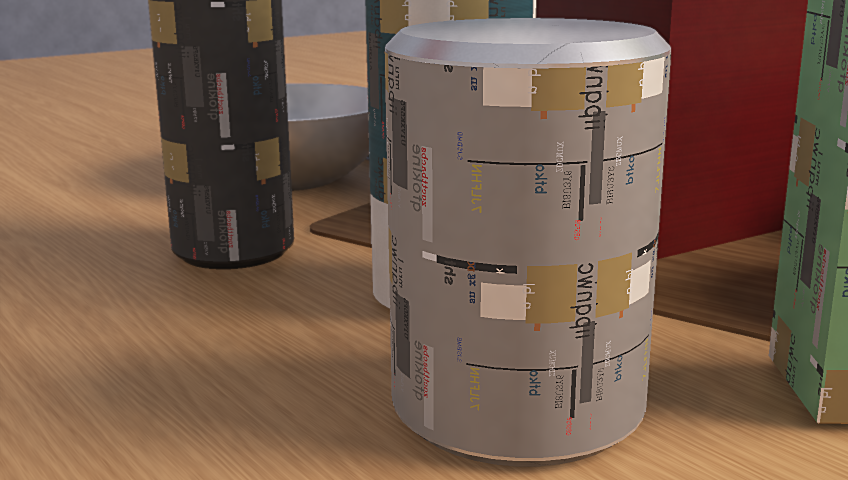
Input: how far past the surface at [389, 397] is the surface at [791, 63], depth-wise
Answer in inches. Tell me briefly.
Output: The surface at [791, 63] sits 4.9 inches further back.
Input: How far does the can @ [523, 232] lie from the point of view of this shot (inches)? Tell me briefly.
Output: The depth is 9.1 inches.
Input: Find the distance between the surface at [379, 67] and the camera. Answer in inches. Tell me briefly.
Output: Looks like 13.0 inches.
